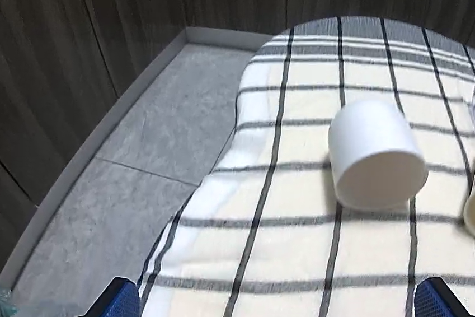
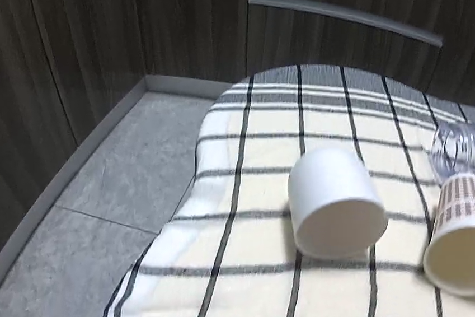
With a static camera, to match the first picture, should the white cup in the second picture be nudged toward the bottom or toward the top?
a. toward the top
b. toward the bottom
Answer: a
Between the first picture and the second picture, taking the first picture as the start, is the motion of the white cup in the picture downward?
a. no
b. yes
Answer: b
